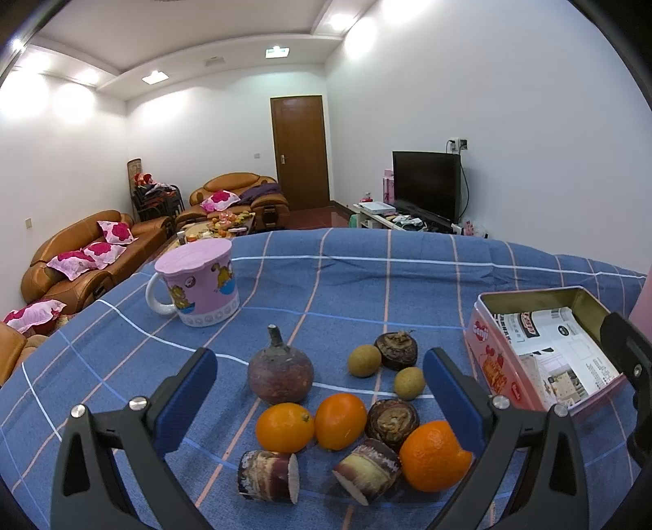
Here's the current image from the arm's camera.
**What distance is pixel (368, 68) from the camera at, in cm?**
Approx. 202.5 cm

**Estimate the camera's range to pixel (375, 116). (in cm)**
Approx. 223.8 cm

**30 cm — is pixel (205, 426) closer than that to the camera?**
Yes

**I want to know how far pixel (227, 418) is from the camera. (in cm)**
Approx. 16.3 cm

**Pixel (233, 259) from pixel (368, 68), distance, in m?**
Approx. 2.942 m

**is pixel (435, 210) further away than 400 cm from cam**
No

